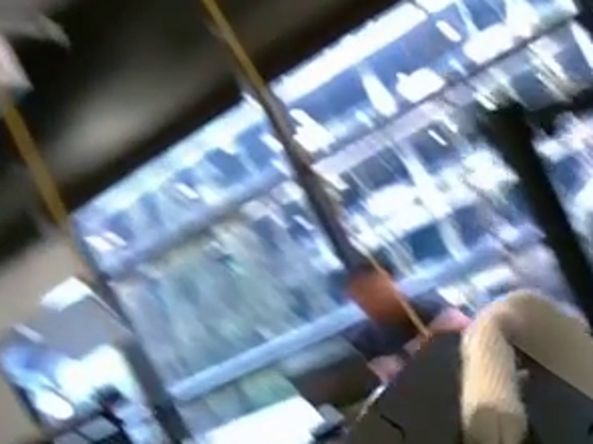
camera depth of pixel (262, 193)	135.5 in
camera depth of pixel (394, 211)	126.1 in
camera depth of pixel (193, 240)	142.5 in
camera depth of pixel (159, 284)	146.7 in
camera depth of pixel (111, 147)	142.1 in
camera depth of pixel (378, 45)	122.0 in
